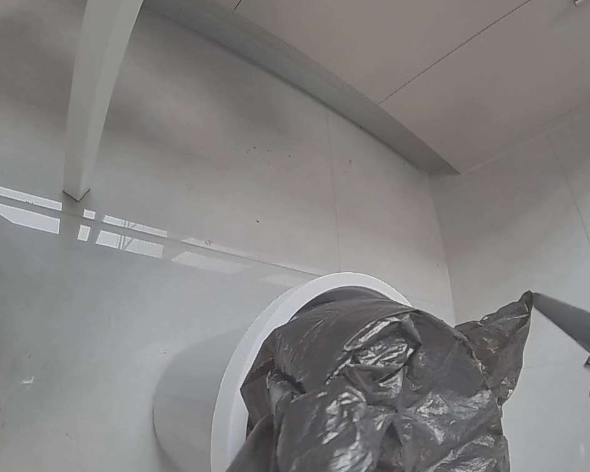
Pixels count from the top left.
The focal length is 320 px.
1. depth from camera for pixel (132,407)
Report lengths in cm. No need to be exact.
31
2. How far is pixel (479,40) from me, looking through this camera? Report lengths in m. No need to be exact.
0.54
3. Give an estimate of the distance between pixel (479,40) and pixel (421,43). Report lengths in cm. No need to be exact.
12
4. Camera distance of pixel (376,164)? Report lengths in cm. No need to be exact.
85
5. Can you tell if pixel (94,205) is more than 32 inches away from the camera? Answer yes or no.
No.
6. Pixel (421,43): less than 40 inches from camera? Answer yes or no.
Yes.
